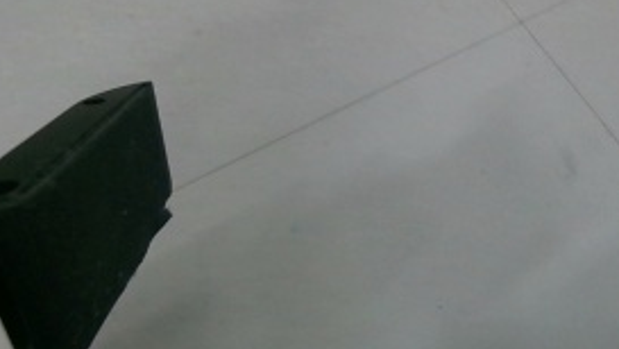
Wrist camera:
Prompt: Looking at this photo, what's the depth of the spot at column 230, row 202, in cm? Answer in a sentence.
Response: The range from the camera to the spot at column 230, row 202 is 13.3 cm.

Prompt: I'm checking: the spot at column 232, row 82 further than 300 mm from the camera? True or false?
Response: False

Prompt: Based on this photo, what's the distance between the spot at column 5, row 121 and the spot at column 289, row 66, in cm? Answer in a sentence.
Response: The estimated distance from the spot at column 289, row 66 to the spot at column 5, row 121 is 7.7 cm.

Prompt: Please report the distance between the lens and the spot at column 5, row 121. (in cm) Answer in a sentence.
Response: Measured from the camera, the spot at column 5, row 121 is 14.1 cm away.

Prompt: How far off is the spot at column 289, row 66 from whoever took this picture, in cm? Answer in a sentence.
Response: Measured from the camera, the spot at column 289, row 66 is 14.8 cm away.

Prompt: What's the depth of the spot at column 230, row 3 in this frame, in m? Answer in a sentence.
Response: Looking through the camera, the spot at column 230, row 3 is about 0.156 m away.

